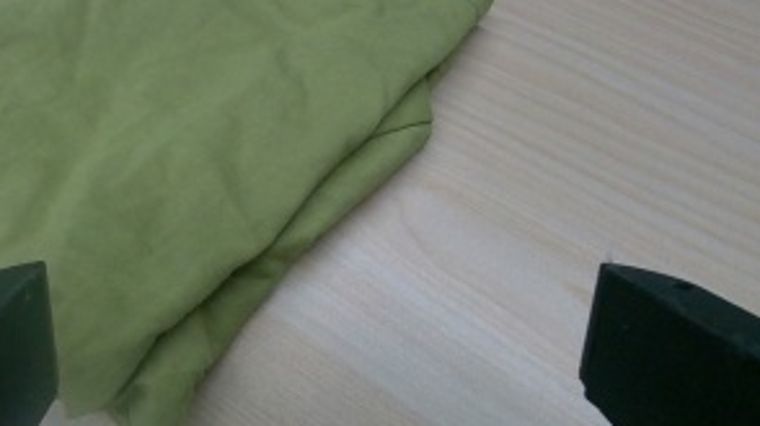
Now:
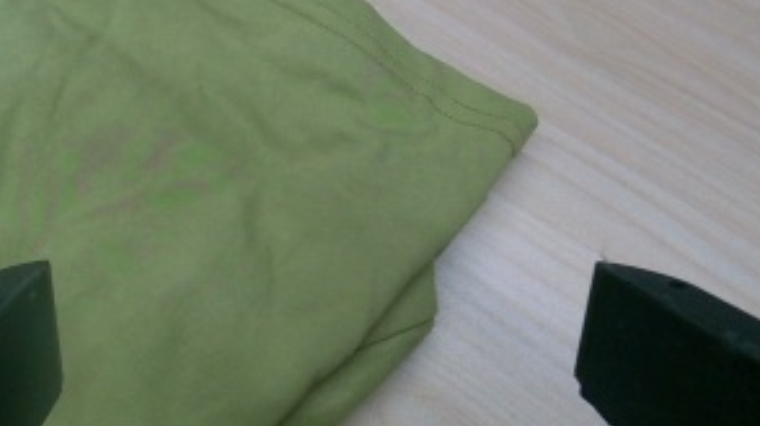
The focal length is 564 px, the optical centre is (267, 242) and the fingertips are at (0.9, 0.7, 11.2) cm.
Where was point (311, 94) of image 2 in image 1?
out of view
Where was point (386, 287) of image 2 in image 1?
[394, 89]
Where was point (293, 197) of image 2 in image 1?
[311, 48]
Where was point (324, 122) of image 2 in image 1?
out of view
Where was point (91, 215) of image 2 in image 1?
[155, 63]
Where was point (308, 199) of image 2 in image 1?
[324, 46]
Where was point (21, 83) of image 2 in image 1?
out of view
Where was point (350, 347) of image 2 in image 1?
[370, 126]
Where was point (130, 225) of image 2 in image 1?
[186, 69]
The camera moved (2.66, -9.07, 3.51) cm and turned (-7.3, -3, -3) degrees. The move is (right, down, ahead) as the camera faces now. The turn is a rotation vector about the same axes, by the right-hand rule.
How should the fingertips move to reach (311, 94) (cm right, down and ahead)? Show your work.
In image 1: out of view, so can't triangulate
Depth by eye ≈ 18.8 cm
Right of the camera = (x - centre x) · depth / focal length = (311 - 267) · 18.8 / 564 = 1.5 cm
Down from the camera = (y - centre y) · depth / focal length = (94 - 242) · 18.8 / 564 = -4.9 cm
Offset = (right, down, depth) - fingertips = (1.5, -4.9, 18.8) - (0.9, 0.7, 11.2) = (0.6, -5.6, 7.6) cm
Between the fingers? no
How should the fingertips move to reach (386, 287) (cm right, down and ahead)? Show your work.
In image 1: (394, 89)
Lens distortion: small
Corrected for the turn = (394, 89) rotated by (7.3, 3, 3) degrees = (442, 14)
Parallax in y = 14 - 287 = -273 px
Pixels from centre = 14 - 242 = -228 px
Depth = (focal length · move down - pixels from centre · move ahead) / parallax = (564 · (-9.07) - (-228) · 3.51) / (-273) = (-5115.48 - (-800.28)) / (-273) = -4315.2 / (-273) = 15.8 cm
Right of the camera = (x - centre x) · depth / focal length = (386 - 267) · 15.8 / 564 = 3.3 cm
Down from the camera = (y - centre y) · depth / focal length = (287 - 242) · 15.8 / 564 = 1.3 cm
Offset = (right, down, depth) - fingertips = (3.3, 1.3, 15.8) - (0.9, 0.7, 11.2) = (2.4, 0.6, 4.6) cm
Between the fingers? no
